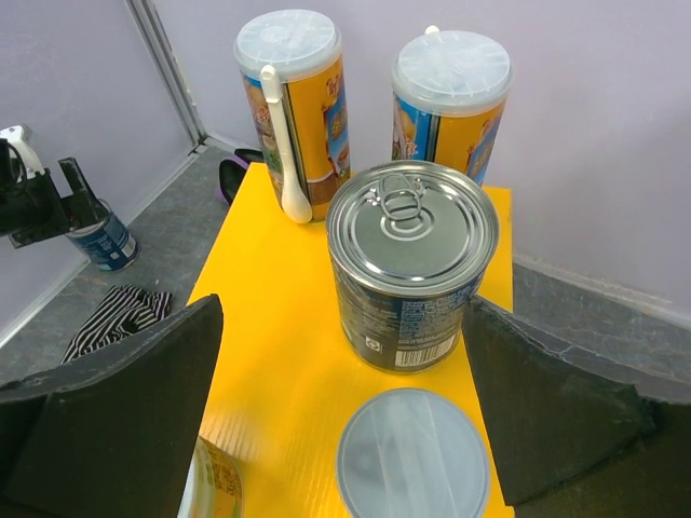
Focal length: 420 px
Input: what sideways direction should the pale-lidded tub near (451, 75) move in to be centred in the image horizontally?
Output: Left
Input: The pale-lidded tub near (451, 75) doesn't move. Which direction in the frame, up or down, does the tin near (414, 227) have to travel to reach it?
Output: Up
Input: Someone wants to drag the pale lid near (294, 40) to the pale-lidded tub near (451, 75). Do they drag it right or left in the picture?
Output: Right
